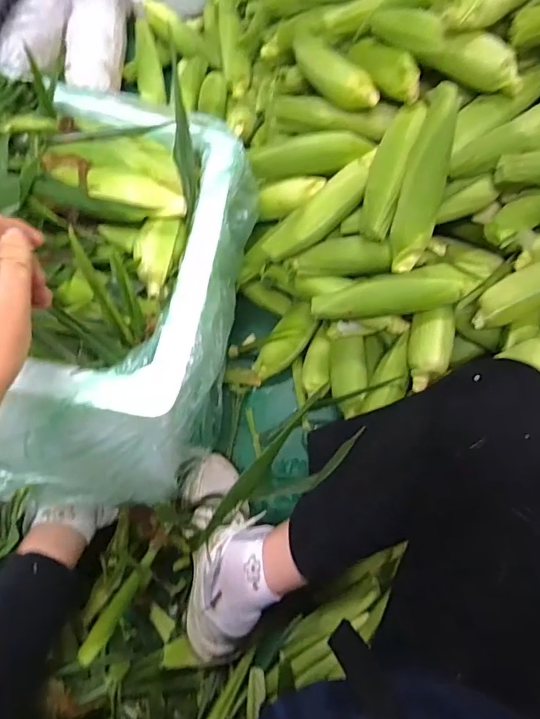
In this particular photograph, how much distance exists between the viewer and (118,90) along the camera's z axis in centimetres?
103.0

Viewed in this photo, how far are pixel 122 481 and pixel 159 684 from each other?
0.907ft

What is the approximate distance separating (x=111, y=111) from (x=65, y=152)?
0.113 metres

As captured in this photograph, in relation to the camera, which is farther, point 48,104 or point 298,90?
point 298,90

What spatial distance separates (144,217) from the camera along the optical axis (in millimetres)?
574

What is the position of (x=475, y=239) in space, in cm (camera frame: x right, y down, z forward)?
(31.9, -18.7, 73.1)

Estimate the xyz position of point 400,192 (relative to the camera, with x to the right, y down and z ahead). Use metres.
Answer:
(0.178, -0.230, 0.645)

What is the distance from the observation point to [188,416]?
50.1 centimetres

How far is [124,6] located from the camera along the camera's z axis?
42.01 inches

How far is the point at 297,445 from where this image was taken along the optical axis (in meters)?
0.797

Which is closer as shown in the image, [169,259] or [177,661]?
[169,259]

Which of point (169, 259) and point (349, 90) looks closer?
point (169, 259)

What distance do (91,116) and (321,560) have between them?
0.693 meters

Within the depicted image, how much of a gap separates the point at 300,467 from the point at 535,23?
69.1 centimetres

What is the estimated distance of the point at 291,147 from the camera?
2.371ft

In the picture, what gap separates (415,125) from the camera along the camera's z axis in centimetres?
65.0

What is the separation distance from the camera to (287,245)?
2.308 ft

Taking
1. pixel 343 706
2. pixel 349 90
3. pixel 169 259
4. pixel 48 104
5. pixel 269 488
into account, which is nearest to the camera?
pixel 343 706

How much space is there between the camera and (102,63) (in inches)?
39.27

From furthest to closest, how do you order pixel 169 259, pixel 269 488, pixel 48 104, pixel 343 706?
pixel 269 488 > pixel 48 104 > pixel 169 259 > pixel 343 706

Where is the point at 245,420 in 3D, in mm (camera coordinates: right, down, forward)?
(-41, 104, 814)

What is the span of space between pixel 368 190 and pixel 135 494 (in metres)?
0.512

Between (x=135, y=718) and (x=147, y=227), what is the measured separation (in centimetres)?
59.4
